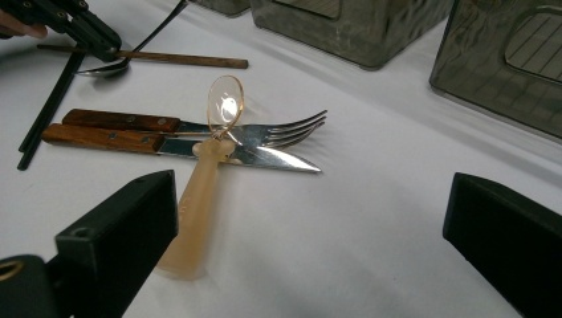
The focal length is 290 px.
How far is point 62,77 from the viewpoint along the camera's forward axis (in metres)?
0.278

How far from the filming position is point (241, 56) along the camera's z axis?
0.261m

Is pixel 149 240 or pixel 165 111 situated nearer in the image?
pixel 149 240

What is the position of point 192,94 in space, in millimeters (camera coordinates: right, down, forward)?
(-71, -52, 233)

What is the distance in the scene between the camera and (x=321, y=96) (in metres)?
0.210

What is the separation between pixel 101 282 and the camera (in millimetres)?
59

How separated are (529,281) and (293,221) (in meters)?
0.098

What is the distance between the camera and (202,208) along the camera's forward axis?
14.8 cm

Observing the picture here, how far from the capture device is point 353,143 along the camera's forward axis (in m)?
0.178

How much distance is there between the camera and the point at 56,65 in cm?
30.0

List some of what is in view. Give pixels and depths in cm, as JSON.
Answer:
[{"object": "translucent amber plastic spoon", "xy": [202, 192], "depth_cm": 15.3}]

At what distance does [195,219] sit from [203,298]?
3.7cm

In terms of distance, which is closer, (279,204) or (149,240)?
(149,240)

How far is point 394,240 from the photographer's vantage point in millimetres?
136

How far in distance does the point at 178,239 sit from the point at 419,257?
111 mm

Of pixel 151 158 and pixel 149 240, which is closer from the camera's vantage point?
pixel 149 240

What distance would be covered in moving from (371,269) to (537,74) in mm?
135

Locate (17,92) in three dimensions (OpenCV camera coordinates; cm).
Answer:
(-25.2, -6.4, 27.4)
